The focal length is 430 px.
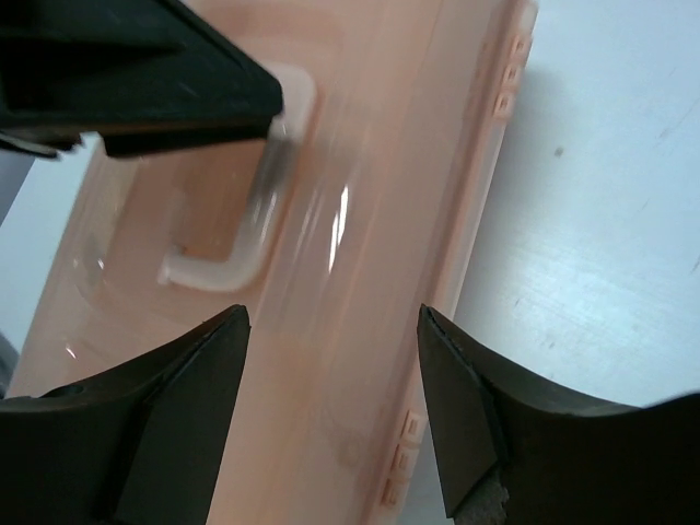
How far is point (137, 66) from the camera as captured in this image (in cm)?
13.2

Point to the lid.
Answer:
[372,197]

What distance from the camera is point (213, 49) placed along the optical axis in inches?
5.45

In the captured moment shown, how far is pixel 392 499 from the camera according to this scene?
227 millimetres

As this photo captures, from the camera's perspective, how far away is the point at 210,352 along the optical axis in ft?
0.361

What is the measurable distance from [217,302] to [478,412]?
0.477 ft

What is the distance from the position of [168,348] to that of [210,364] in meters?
0.012

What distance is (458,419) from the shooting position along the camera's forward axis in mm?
95

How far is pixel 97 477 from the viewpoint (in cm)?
6.3

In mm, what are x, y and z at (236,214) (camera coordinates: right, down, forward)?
(-54, -26, 204)

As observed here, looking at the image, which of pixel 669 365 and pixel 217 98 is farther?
pixel 669 365

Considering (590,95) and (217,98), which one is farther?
(590,95)

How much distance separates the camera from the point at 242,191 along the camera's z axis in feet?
0.675

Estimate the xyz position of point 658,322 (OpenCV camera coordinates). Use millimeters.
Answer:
(217, 37, 297)

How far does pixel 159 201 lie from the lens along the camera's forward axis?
229 millimetres

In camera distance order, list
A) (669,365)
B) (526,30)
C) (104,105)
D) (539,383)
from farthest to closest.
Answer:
(669,365)
(526,30)
(104,105)
(539,383)

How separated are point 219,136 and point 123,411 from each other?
0.505ft

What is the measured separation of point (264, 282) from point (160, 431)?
11.7 centimetres
